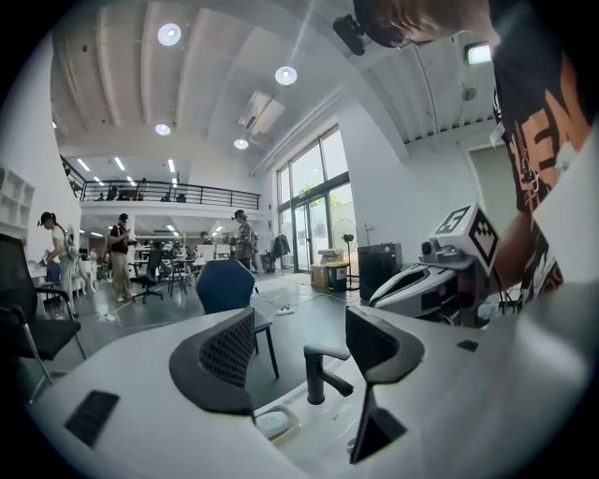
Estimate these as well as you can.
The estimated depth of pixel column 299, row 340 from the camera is 1.221 m.
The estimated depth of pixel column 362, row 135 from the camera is 2.708 m.
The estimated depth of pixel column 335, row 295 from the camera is 2.475 m.
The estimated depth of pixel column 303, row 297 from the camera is 2.507 m.
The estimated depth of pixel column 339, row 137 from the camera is 3.576 m.
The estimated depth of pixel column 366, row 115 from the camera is 2.545 m.
